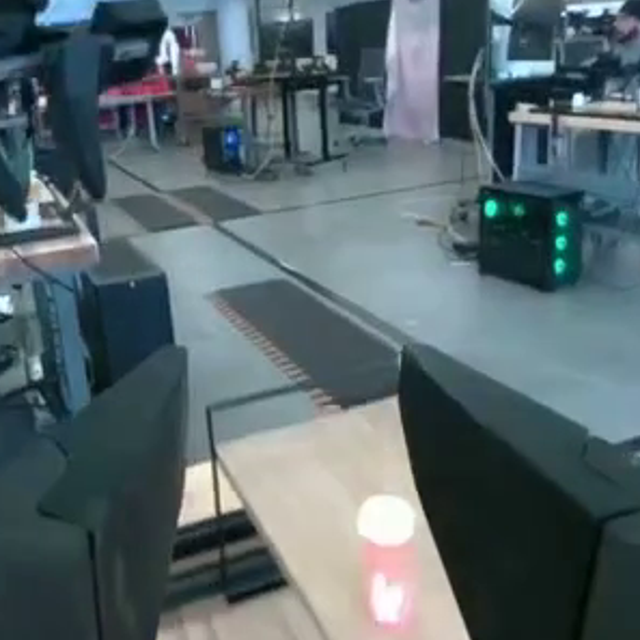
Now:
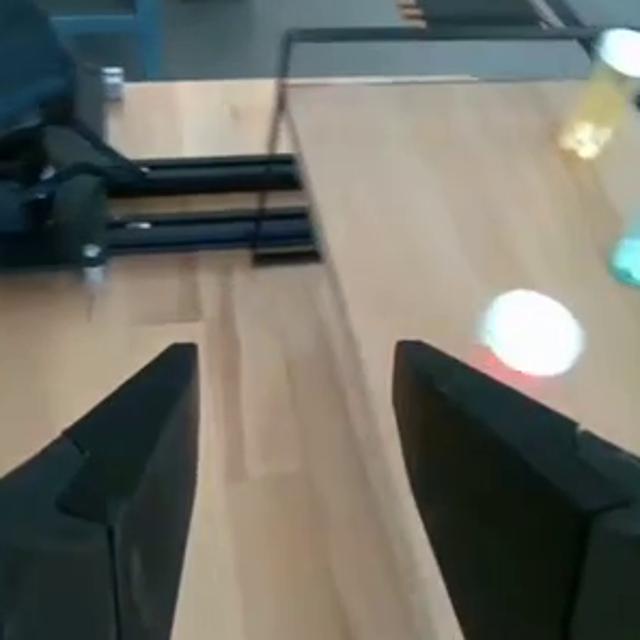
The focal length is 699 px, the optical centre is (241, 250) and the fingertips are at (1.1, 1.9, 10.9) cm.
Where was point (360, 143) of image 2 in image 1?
[277, 465]
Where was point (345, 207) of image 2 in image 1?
[277, 507]
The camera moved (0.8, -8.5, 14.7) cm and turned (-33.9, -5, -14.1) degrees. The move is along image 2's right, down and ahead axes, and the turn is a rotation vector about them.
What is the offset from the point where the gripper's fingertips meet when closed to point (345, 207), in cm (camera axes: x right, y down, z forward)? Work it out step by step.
In image 1: (277, 507)
Lens distortion: small
Without the rotation = (277, 507) rotated by (33.9, 5, 14.1) degrees = (326, 92)
Disparity in y = 92 - 207 = -115 px
Pixels from centre = 92 - 250 = -158 px
Depth = (focal length * move down - pixels from centre * move ahead) / disparity = (699 * (-8.5) - (-158) * 14.7) / (-115) = (-5941.5 - (-2322.6)) / (-115) = -3618.9 / (-115) = 31.5 cm
Right of the camera = (x - centre x) * depth / focal length = (345 - 241) * 31.5 / 699 = 4.7 cm
Down from the camera = (y - centre y) * depth / focal length = (207 - 250) * 31.5 / 699 = -1.9 cm
From the fingertips = (right, down, depth) - fingertips = (4.7, -1.9, 31.5) - (1.1, 1.9, 10.9) = (3.6, -3.8, 20.6) cm
If I closed now, would that point be between the fingertips? no
